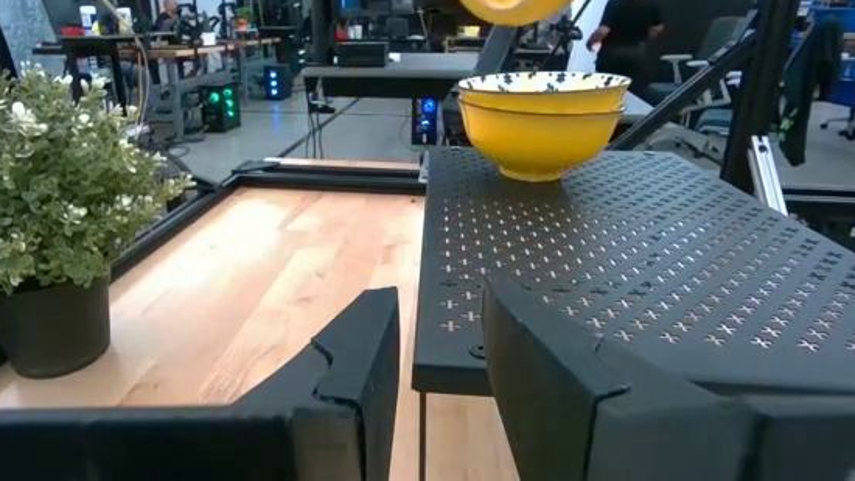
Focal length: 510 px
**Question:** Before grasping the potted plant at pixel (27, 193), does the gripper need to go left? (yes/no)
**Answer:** Yes.

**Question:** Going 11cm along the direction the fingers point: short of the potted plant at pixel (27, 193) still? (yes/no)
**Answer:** Yes.

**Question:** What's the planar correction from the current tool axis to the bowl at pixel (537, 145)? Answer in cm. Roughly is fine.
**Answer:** To center the bowl at pixel (537, 145) on the tool axis, the gripper moves 10cm right and 3cm down.

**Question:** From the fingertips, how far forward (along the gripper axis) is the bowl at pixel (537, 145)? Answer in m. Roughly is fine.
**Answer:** 0.26m ahead.

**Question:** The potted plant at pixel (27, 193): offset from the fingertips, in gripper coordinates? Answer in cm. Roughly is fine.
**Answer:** The gripper should go 22cm left, 4cm down and 18cm forward.

